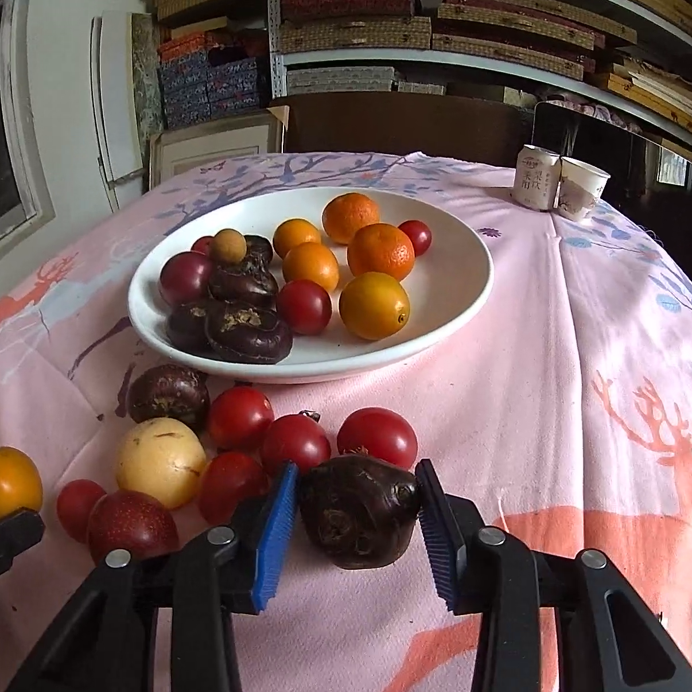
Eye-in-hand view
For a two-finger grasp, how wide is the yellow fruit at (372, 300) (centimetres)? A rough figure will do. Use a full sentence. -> The width of the yellow fruit at (372, 300) is 4 cm.
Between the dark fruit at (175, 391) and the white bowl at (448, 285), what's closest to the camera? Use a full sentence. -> Of the dark fruit at (175, 391) and the white bowl at (448, 285), the lower depth value goes to the dark fruit.
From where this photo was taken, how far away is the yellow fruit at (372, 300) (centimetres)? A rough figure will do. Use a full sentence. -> In this image, the depth of the yellow fruit at (372, 300) is roughly 18 cm.
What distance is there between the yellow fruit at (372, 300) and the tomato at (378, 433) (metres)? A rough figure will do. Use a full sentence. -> The vector from the yellow fruit at (372, 300) to the tomato at (378, 433) has a length of 0.07 m.
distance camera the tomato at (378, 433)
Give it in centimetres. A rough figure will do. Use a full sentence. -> The distance between the lens and the tomato at (378, 433) is 14 cm.
